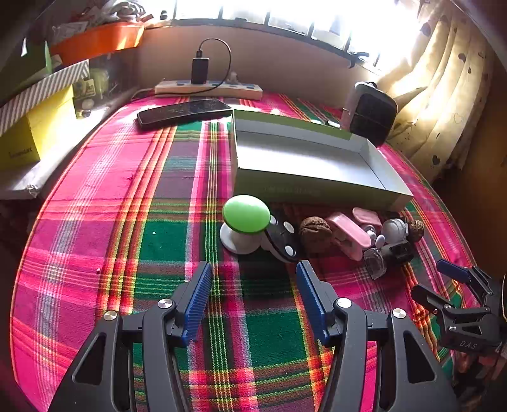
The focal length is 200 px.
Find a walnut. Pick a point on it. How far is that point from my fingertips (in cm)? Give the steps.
Where the fingertips would meet: pixel (253, 266), depth ~ 13.1 cm
Walnut: pixel (313, 232), depth ~ 14.4 cm
Ahead = object depth - fingertip depth = 14.4 - 13.1 = 1.3 cm
Right of the fingertips ~ 4.6 cm
Down from the fingertips ~ -2.2 cm
Straight-line distance = sqrt(ahead**2 + right**2 + down**2) = sqrt(1.3**2 + 4.6**2 + (-2.2)**2) = 5.3 cm
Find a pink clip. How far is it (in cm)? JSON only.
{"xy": [349, 234], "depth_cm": 15.0}
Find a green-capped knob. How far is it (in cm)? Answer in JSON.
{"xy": [245, 214], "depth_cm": 13.1}
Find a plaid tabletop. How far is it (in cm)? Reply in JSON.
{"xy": [94, 222], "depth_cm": 13.3}
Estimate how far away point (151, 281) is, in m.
0.117
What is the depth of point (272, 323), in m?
0.116
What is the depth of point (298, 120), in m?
0.264
